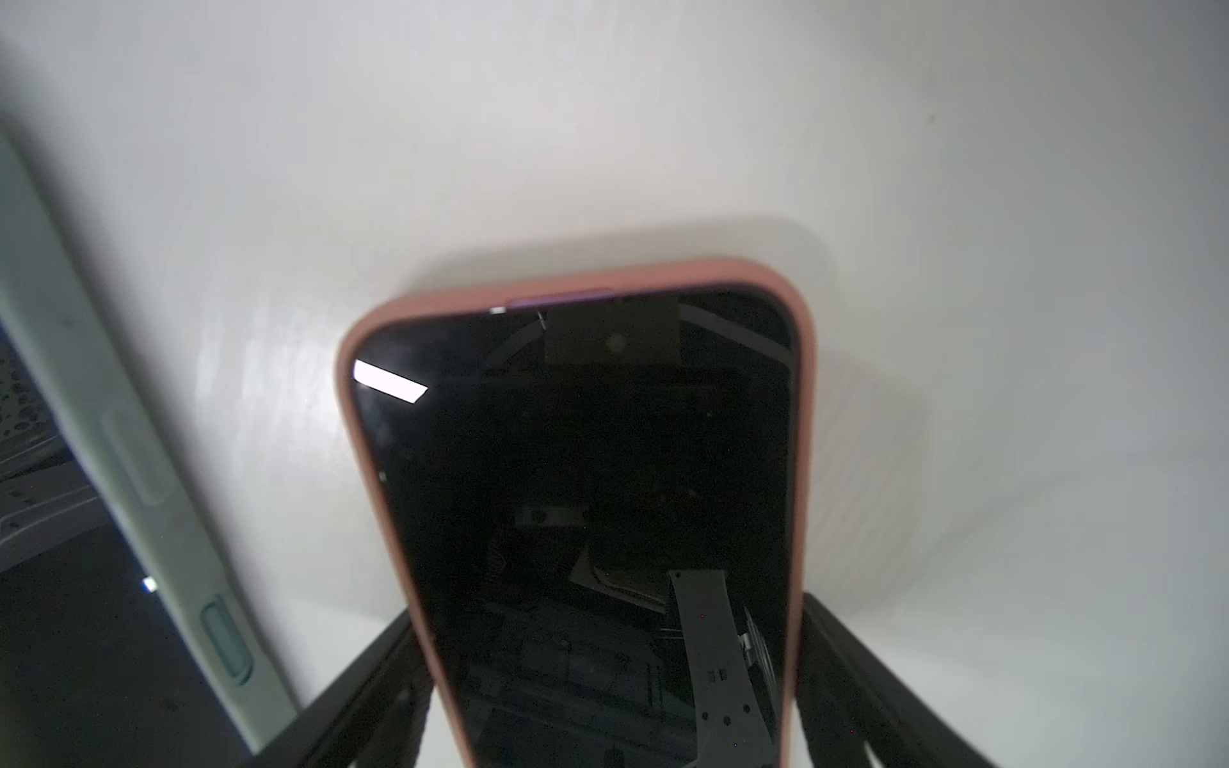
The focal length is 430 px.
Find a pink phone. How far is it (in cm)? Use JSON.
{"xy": [578, 422], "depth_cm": 7.4}
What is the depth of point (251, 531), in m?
0.088
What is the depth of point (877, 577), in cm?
9.6
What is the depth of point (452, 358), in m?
0.069
